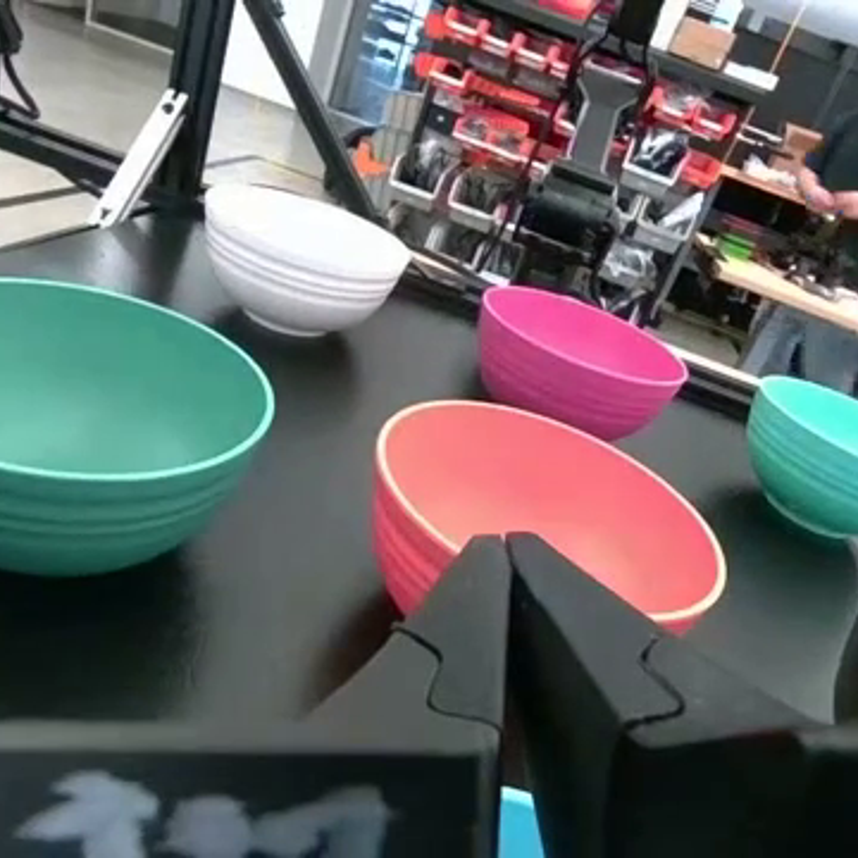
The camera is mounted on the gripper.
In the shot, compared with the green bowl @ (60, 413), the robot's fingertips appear lower.
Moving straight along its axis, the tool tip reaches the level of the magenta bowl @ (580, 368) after 35.3 centimetres.
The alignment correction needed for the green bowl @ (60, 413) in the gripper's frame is 17.5 centimetres left and 5.6 centimetres down.
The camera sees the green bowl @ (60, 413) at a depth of 34.1 centimetres.
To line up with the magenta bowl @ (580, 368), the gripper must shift right.
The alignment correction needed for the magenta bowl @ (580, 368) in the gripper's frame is 8.0 centimetres right and 7.1 centimetres down.
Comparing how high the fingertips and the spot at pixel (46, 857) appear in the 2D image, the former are higher.
